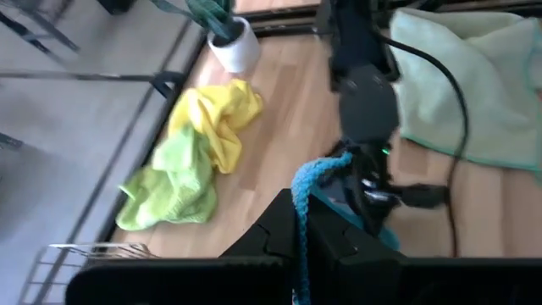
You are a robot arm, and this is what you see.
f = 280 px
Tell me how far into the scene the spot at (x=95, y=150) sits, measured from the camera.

~7 feet

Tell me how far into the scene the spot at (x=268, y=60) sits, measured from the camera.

~2 feet

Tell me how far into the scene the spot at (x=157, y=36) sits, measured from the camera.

~8 feet

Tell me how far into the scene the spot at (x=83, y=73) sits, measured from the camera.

~9 feet

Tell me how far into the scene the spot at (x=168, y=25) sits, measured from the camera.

~8 feet

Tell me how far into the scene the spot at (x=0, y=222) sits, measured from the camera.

~7 feet

